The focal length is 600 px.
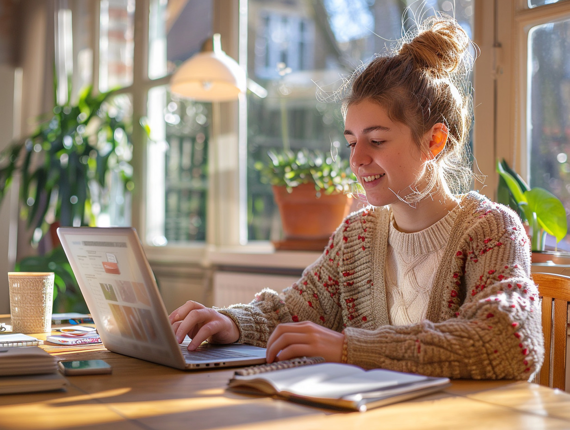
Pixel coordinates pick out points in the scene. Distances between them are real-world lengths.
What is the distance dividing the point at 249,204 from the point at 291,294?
1.57 metres

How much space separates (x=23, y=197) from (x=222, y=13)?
1.47 meters

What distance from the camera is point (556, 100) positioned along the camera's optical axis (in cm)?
180

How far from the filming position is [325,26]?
262cm

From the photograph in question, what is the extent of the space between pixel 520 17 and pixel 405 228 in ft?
2.97

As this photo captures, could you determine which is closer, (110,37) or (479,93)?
(479,93)

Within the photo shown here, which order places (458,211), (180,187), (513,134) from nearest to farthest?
(458,211) → (513,134) → (180,187)

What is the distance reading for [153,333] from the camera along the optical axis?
3.00ft

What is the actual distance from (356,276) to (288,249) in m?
1.08

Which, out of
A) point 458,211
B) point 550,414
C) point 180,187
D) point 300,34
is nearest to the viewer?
point 550,414

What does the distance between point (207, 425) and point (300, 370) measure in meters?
0.20

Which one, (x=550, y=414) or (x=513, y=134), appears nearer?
(x=550, y=414)

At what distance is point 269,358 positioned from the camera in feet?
3.05

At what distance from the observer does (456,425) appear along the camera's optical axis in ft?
2.05

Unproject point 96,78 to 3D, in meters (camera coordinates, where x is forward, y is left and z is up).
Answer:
(3.91, 1.23, 0.89)

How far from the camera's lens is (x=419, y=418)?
656 mm

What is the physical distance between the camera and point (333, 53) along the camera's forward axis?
2.58 metres

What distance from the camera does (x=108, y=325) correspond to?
1048mm

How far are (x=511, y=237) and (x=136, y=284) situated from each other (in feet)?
2.16

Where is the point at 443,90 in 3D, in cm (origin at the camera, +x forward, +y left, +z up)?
(128, -34, 27)

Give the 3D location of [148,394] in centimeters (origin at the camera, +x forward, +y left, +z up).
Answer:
(76, 17, -23)

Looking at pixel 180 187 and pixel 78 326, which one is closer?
pixel 78 326

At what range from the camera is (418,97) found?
48.9 inches
